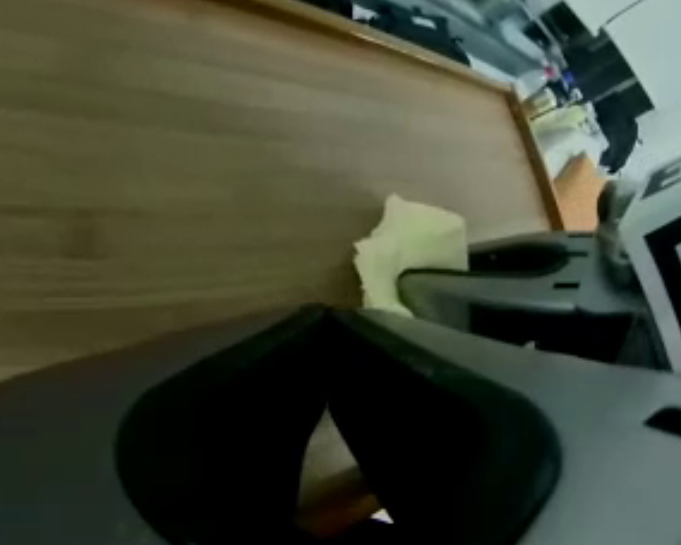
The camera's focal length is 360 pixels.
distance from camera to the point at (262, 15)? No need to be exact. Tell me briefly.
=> I'd say 0.18 meters.
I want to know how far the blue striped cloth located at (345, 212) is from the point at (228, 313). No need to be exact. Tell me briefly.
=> There isn't a blue striped cloth in this view.
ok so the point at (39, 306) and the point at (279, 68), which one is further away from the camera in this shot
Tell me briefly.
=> the point at (279, 68)
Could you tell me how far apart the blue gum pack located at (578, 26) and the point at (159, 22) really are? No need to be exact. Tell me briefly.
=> This photo doesn't show any blue gum pack.
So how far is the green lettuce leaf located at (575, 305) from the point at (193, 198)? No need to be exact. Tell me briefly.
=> I don't see a green lettuce leaf.
